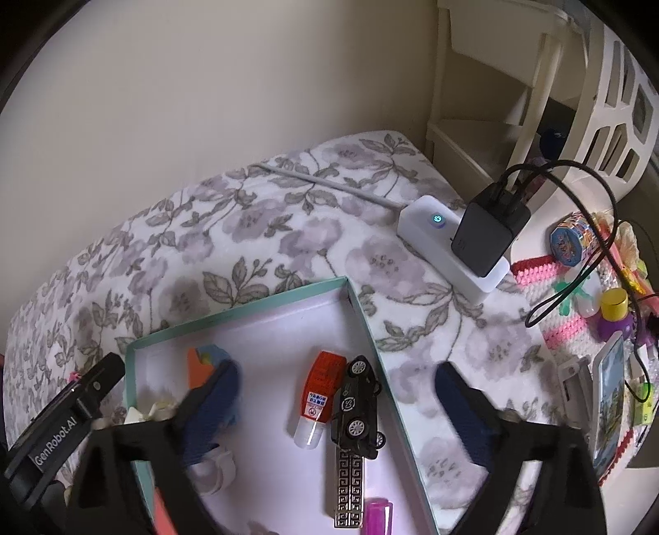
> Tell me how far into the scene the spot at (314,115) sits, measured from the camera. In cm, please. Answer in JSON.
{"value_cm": 32.3}
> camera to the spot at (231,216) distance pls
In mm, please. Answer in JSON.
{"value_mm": 283}
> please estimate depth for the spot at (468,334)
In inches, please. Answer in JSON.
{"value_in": 7.9}
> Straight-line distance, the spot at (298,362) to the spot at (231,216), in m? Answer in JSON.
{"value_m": 0.196}
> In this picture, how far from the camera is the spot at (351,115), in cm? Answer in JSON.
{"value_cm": 33.7}
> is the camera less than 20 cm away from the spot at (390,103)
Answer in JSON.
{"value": false}
